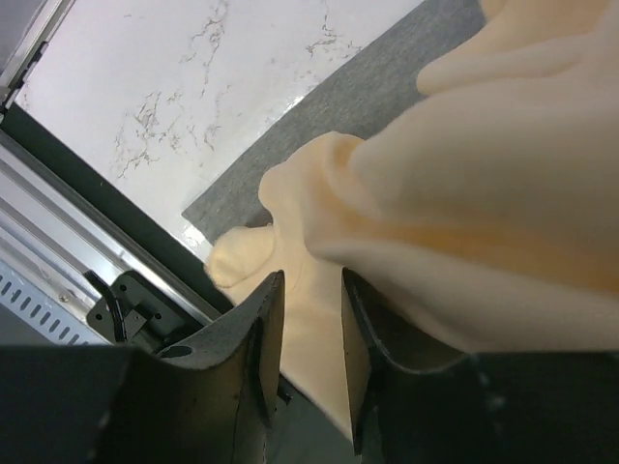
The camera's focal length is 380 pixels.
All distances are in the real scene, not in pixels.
Distance from the spot at pixel x=168, y=148 to the spot at pixel x=234, y=86?
Answer:
roughly 76 mm
how far away is the spot at pixel x=223, y=362 from the camera in this shot
Answer:
roughly 65 mm
Would the spot at pixel x=281, y=78 be farther from the viewpoint than the spot at pixel x=93, y=334? (Y/N)
Answer:
N
Could you estimate how far the spot at pixel x=168, y=148 is from the camera?
Answer:
roughly 316 mm
closer to camera: the spot at pixel x=221, y=293 or the spot at pixel x=234, y=86?
Answer:
the spot at pixel x=234, y=86
how far away is the spot at pixel x=201, y=271 from the camera in this shot
Answer:
roughly 345 mm
